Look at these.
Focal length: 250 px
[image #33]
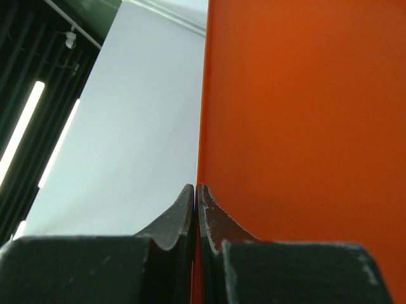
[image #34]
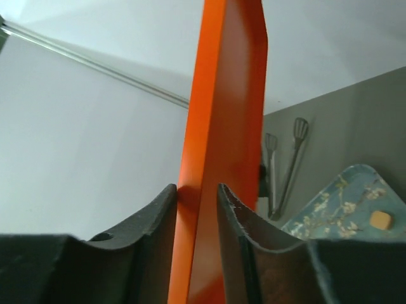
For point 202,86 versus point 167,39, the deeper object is point 167,39.
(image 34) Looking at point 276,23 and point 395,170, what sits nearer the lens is point 395,170.
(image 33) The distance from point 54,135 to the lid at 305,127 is 9.5 ft.
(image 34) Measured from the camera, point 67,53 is 2.9 ft away.
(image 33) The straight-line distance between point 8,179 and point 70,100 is 3.1 ft.
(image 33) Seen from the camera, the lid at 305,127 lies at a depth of 0.6 ft.
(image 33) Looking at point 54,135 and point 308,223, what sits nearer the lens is point 308,223.
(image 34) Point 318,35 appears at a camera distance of 1.5 ft.
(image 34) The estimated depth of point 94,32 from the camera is 2.4 ft.
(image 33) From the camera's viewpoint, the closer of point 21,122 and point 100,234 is point 100,234.
